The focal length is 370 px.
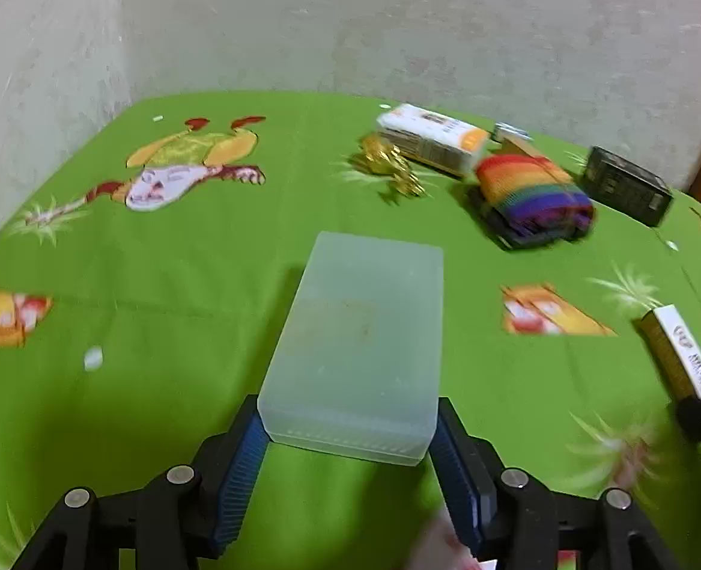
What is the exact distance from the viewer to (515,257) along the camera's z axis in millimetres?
204

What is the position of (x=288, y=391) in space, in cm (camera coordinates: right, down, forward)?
(-1.7, 2.9, 9.8)

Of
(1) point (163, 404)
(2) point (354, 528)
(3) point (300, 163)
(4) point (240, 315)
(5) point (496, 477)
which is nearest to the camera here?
(5) point (496, 477)

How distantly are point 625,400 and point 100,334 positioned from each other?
262 millimetres

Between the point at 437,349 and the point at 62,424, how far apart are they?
0.503ft

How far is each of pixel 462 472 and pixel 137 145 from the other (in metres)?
0.328

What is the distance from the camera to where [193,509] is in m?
0.064

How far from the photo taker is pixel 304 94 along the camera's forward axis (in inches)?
13.81

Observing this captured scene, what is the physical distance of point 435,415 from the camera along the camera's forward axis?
9.5 cm

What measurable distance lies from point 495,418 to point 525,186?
0.474 feet

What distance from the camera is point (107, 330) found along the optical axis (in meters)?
0.144

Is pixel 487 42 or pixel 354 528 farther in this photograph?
pixel 487 42

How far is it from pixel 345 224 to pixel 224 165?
0.108 m

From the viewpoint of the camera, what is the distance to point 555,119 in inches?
14.16

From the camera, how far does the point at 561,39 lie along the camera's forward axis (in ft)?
0.934

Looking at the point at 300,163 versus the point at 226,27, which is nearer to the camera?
the point at 300,163

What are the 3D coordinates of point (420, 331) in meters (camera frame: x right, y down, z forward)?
(0.022, 0.015, 0.114)

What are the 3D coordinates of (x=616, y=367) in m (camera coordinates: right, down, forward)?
(0.144, 0.042, 0.157)

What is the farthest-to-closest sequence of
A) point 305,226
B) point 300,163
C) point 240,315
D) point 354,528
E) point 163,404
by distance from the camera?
point 300,163
point 305,226
point 240,315
point 163,404
point 354,528

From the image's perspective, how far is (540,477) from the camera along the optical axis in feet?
0.390

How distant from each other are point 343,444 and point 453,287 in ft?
0.361

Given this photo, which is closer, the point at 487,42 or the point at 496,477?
the point at 496,477

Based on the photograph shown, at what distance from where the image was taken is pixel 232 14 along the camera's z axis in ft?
0.952
